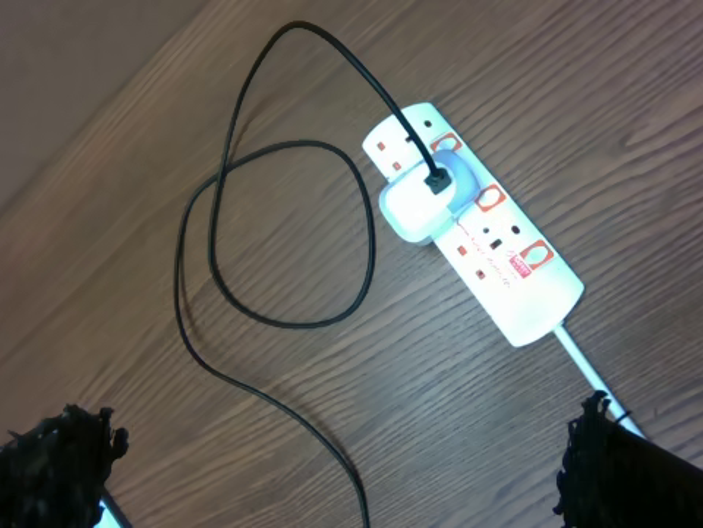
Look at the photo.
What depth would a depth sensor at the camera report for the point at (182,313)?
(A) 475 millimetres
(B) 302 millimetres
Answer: (A)
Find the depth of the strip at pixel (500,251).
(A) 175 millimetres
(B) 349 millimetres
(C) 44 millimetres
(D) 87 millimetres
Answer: (B)
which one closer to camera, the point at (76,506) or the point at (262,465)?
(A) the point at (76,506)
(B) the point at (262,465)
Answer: (A)
